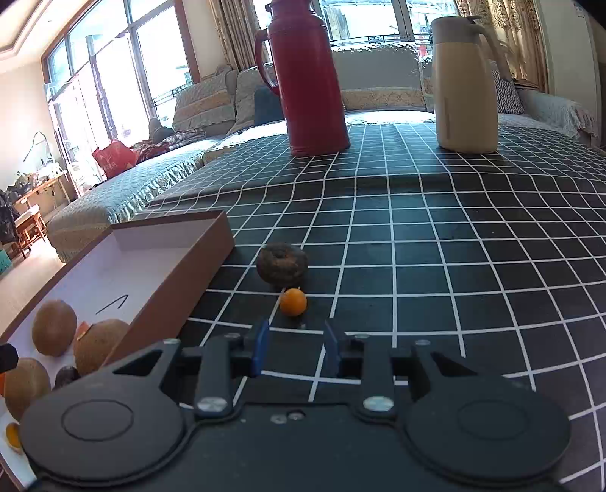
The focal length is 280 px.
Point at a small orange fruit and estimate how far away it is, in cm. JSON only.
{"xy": [292, 301], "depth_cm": 20.8}
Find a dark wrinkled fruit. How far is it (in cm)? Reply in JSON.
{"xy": [282, 263], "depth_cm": 23.5}
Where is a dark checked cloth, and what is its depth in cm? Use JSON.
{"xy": [435, 246], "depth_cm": 25.3}
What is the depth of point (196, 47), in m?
2.10
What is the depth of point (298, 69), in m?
0.47
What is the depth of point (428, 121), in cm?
116.4
